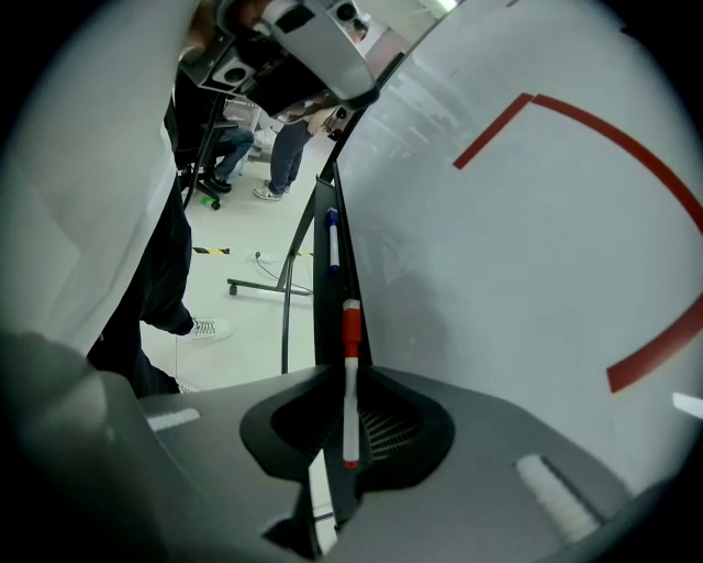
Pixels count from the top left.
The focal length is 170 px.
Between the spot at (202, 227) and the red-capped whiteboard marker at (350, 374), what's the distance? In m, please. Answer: 1.257
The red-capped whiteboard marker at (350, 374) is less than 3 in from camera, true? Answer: Nope
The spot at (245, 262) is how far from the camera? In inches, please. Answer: 34.9
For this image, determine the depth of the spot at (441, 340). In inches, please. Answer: 3.4
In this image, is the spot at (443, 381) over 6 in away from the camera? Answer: Nope
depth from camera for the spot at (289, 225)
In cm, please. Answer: 117.6
